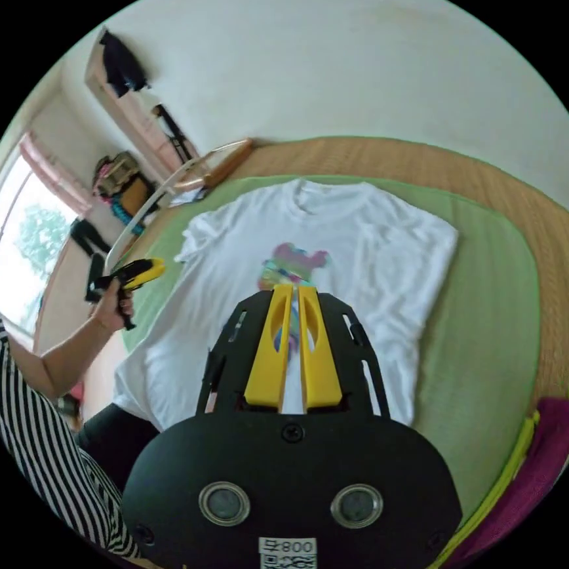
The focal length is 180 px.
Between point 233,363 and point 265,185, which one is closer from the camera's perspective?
point 233,363

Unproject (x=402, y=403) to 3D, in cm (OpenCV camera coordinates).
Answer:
(18.5, 18.7, 21.6)

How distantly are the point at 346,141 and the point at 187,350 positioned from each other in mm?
964

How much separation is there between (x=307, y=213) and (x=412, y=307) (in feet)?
1.181

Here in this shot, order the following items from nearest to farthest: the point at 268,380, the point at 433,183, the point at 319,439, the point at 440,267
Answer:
1. the point at 319,439
2. the point at 268,380
3. the point at 440,267
4. the point at 433,183

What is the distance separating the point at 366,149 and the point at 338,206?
36.3cm

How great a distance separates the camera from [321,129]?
0.685 meters

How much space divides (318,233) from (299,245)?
5.5 centimetres

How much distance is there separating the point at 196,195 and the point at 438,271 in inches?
40.47

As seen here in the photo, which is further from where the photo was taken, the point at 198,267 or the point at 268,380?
the point at 198,267

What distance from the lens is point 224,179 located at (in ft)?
2.757

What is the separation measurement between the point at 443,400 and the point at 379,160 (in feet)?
2.284

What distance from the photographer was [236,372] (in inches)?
2.61

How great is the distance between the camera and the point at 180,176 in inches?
42.16

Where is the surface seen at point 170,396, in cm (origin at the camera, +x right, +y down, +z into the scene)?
(-29.9, 28.2, 37.0)

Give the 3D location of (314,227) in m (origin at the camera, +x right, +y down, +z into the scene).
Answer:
(0.076, -0.148, 0.459)

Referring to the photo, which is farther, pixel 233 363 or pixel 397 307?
pixel 397 307

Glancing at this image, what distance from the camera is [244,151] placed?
0.877m

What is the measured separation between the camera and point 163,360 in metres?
0.433

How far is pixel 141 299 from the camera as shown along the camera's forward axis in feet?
2.049

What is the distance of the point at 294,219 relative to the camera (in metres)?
0.498

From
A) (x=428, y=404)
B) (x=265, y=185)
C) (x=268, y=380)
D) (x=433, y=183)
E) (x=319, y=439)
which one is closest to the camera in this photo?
(x=319, y=439)

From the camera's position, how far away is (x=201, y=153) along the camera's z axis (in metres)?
1.193
